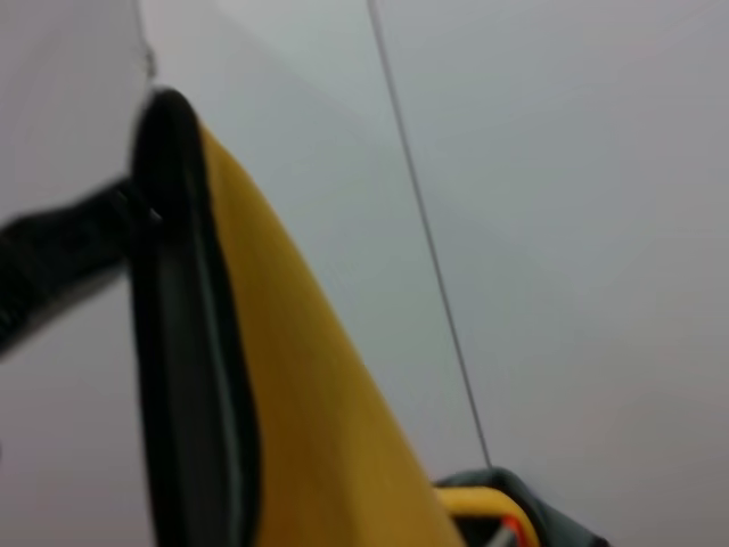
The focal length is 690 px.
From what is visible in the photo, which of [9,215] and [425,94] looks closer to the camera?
[425,94]

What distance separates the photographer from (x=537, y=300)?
55.4 cm

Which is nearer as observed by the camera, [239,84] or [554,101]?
[554,101]

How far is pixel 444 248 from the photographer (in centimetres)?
61.9

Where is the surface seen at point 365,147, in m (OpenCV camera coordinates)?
(-0.007, -0.128, 0.689)

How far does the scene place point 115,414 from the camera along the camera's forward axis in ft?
2.592

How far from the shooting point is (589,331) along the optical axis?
0.524 m

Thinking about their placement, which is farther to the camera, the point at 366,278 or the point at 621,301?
the point at 366,278

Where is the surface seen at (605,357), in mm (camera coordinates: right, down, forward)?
(173, 61, 515)

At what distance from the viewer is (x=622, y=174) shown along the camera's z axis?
0.509 metres

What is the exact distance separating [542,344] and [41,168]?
0.621m

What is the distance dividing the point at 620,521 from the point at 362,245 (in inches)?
13.35

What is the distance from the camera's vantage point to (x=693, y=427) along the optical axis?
473 millimetres

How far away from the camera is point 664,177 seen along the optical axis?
0.489 meters

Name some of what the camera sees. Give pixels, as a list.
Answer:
- towel (309, 389)

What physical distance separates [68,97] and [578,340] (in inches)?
27.34

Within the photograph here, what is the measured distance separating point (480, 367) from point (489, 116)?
21.4 centimetres

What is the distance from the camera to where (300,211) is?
764 mm
